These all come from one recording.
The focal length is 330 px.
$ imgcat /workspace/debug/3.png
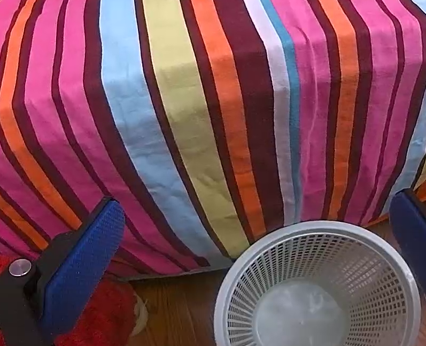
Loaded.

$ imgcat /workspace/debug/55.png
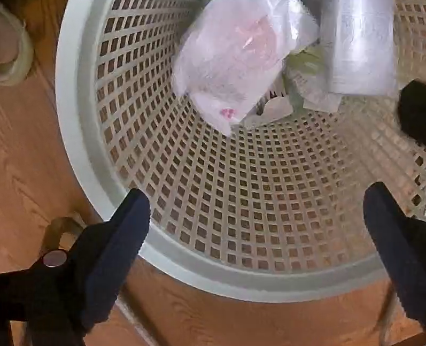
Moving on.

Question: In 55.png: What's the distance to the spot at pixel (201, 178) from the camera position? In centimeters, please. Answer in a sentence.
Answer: I'd estimate 23.6 centimetres.

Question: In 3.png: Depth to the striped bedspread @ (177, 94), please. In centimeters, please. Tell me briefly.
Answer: 21.8 centimetres from the camera.

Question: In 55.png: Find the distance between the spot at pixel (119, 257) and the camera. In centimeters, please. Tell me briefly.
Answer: Close to 9.8 centimetres.

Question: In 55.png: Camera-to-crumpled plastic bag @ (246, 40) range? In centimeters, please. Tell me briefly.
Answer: About 21.5 centimetres.

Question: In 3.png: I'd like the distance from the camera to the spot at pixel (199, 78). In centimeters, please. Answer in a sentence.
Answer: The spot at pixel (199, 78) sits about 21.4 centimetres away.

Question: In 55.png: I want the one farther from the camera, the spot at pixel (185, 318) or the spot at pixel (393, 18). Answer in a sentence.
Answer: That would be the spot at pixel (185, 318).

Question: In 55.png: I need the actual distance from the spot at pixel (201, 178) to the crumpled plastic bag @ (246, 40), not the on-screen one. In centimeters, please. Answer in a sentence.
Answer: I'd say 10.3 centimetres.

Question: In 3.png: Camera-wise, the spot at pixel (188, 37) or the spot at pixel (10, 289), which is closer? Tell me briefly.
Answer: the spot at pixel (10, 289)

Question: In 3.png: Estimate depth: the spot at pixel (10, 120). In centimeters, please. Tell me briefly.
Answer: Approximately 21.5 centimetres.

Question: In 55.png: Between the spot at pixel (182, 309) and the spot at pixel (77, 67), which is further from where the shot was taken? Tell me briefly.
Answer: The spot at pixel (182, 309).

